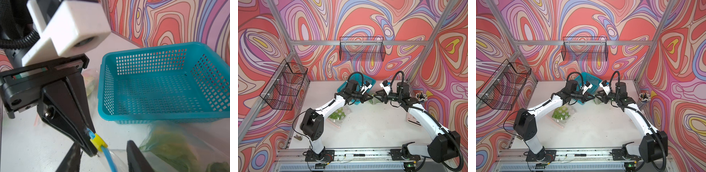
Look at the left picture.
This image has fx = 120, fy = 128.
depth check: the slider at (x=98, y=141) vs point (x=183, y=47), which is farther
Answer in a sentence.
For the slider at (x=98, y=141) versus point (x=183, y=47), the deeper object is point (x=183, y=47).
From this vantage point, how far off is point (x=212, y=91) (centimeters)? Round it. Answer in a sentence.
The camera is separated from point (x=212, y=91) by 39 cm.
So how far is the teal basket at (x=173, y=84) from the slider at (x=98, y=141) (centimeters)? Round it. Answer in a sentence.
The real-world distance between the teal basket at (x=173, y=84) and the slider at (x=98, y=141) is approximately 43 cm.
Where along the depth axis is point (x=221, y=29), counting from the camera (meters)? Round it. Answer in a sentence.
The estimated depth of point (x=221, y=29) from the camera is 0.38 m.
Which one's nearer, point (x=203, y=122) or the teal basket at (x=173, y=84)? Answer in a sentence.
Comparing point (x=203, y=122) and the teal basket at (x=173, y=84), the smaller distance from the camera belongs to point (x=203, y=122).
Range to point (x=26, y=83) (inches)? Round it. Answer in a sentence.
The distance from the camera to point (x=26, y=83) is 4 in.
